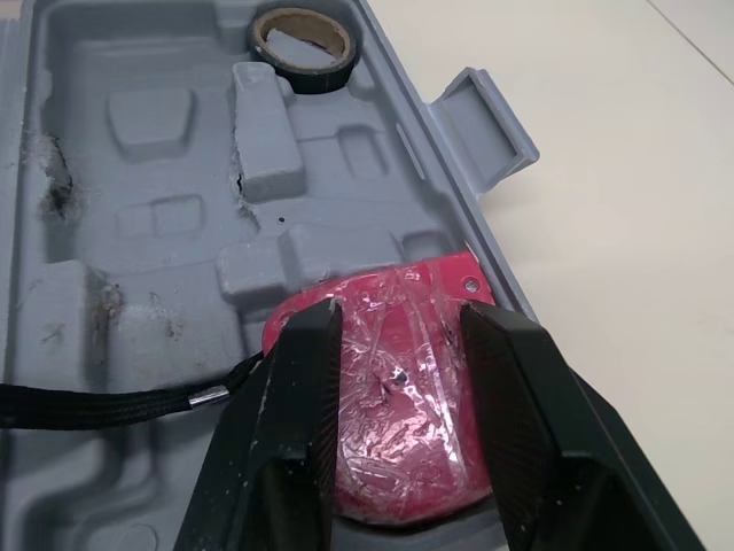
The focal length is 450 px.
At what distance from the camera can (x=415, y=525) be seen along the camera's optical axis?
90mm

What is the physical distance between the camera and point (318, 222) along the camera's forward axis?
0.131m

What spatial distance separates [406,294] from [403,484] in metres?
0.042

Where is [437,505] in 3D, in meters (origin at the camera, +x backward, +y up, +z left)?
(-0.088, -0.045, -0.013)

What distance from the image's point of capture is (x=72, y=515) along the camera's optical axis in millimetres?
89

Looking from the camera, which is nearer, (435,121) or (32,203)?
(32,203)

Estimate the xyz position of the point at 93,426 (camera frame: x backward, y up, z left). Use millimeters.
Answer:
(-89, -30, 56)

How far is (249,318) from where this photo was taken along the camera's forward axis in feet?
0.380

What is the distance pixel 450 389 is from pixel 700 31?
0.869 feet

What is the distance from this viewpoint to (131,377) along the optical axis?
101 millimetres

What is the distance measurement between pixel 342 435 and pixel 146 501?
0.139 ft

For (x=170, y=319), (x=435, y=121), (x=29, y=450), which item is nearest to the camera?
(x=29, y=450)

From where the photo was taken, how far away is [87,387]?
0.315ft

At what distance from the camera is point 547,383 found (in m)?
0.067

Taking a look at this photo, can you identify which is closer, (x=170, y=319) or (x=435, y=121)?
(x=170, y=319)

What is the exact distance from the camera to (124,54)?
16.0 centimetres

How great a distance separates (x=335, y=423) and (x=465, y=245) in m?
0.066

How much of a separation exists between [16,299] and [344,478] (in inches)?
3.30

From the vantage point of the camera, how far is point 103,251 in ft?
0.387

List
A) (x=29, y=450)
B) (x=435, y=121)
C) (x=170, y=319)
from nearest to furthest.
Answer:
(x=29, y=450), (x=170, y=319), (x=435, y=121)

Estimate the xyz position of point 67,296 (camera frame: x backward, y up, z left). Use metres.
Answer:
(-0.105, -0.004, 0.071)

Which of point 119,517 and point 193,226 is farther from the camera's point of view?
point 193,226
